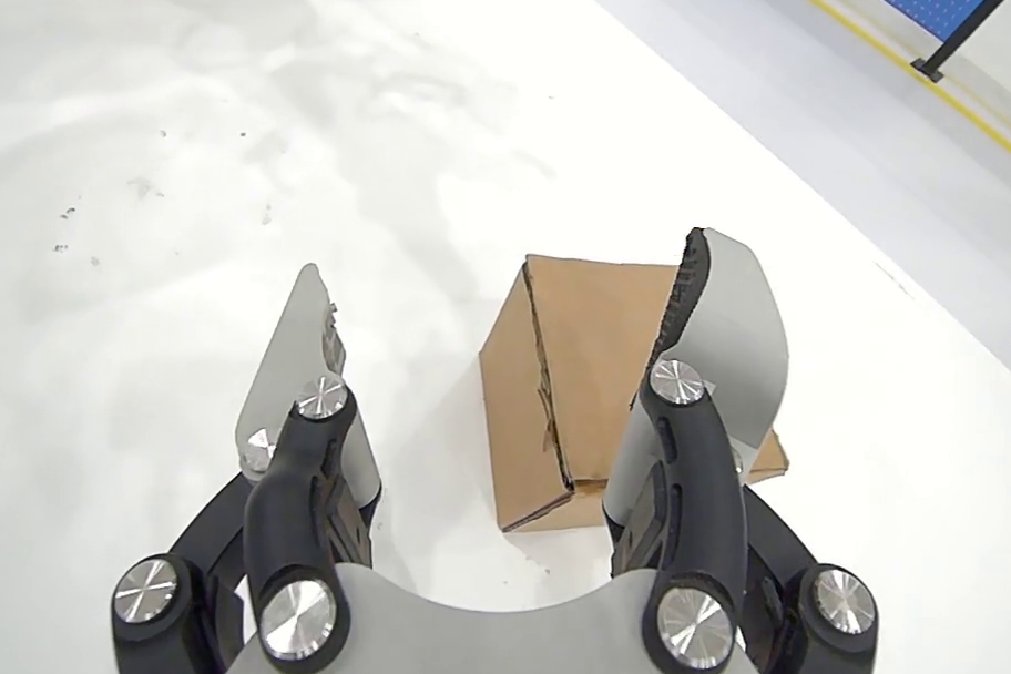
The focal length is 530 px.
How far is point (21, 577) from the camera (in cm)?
17.8
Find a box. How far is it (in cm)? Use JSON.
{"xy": [567, 348], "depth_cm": 17.8}
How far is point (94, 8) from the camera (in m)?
0.34
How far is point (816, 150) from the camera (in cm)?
159.8
